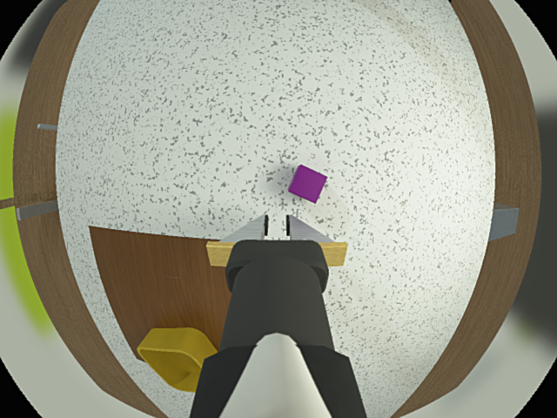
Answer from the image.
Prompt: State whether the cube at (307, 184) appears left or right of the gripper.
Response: right

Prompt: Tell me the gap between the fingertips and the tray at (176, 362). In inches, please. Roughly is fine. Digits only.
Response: 14

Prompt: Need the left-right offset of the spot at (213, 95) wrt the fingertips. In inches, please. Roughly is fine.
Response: left: 3

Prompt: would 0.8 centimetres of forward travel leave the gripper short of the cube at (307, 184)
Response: yes

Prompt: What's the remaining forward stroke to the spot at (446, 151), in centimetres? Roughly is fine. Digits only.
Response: 6

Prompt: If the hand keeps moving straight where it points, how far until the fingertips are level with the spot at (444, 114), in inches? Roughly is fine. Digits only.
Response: 3

